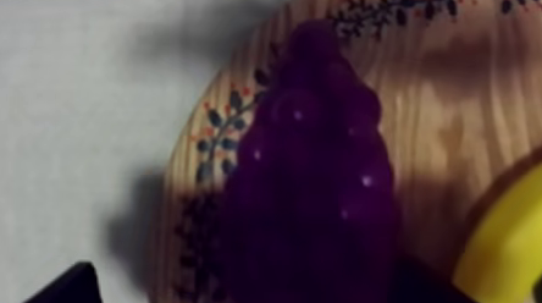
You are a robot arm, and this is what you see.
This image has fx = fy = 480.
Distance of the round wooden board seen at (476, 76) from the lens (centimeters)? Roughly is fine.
Approximately 19 cm.
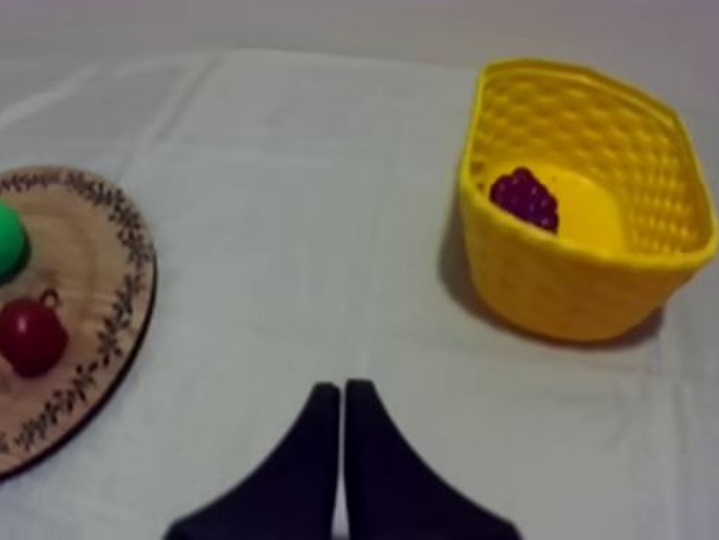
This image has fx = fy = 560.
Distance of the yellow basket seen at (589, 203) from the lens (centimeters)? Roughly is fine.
Approximately 45 cm.
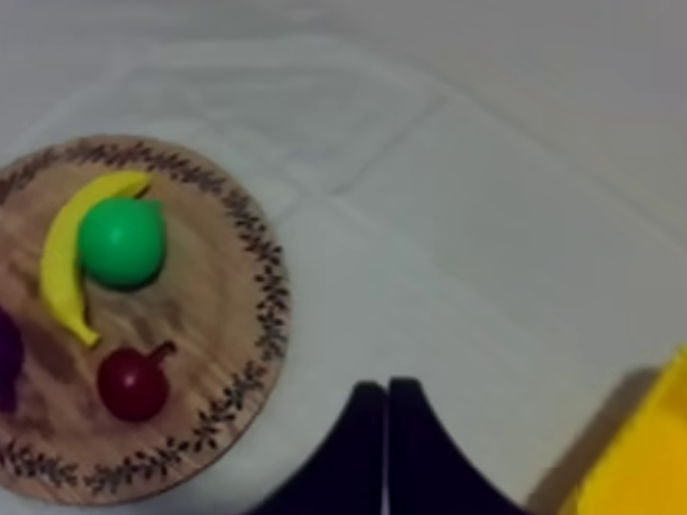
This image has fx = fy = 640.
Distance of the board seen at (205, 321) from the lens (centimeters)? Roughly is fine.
Approximately 45 cm.
